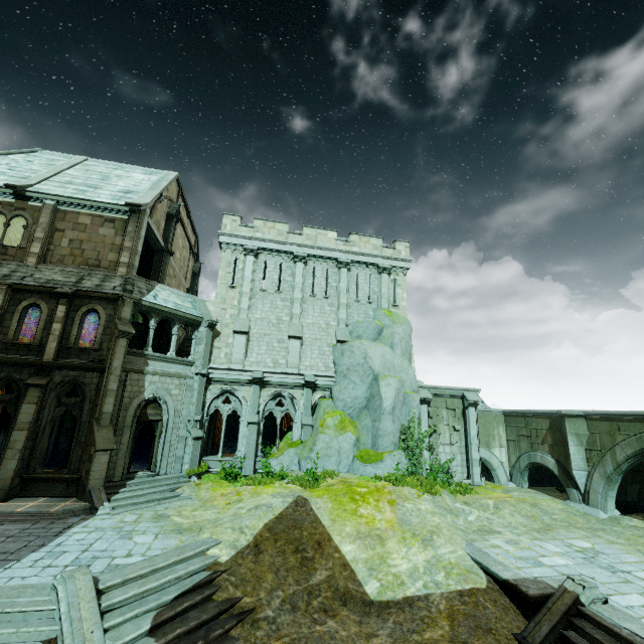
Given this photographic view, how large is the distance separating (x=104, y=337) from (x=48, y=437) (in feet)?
15.5

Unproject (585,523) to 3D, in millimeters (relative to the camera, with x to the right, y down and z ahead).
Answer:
(11836, 9075, 14484)

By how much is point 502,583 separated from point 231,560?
7932 millimetres

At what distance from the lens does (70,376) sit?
14594 millimetres

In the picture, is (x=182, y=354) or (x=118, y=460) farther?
(x=182, y=354)

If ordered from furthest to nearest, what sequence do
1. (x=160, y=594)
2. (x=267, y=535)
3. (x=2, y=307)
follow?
(x=2, y=307)
(x=267, y=535)
(x=160, y=594)

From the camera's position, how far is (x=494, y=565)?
9.88 m

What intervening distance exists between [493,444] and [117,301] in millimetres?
24570

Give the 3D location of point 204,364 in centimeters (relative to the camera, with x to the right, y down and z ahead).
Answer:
(-689, 252, 1894)

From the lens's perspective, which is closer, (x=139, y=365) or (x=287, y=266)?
(x=139, y=365)

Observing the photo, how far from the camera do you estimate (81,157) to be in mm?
22500

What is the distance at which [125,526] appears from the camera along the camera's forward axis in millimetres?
11477

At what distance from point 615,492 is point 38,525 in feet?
80.9

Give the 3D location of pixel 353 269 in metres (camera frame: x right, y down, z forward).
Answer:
(2.31, -3.86, 23.52)

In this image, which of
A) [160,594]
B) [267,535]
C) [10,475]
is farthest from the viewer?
[10,475]

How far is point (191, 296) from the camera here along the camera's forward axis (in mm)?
20531

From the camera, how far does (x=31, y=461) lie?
13.5 m

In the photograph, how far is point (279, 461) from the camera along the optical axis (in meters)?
18.6

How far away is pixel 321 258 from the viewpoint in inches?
910

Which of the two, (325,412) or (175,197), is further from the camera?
(175,197)

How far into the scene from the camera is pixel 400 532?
1166 cm

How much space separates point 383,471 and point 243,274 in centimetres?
1475

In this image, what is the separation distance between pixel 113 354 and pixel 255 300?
8.79 m
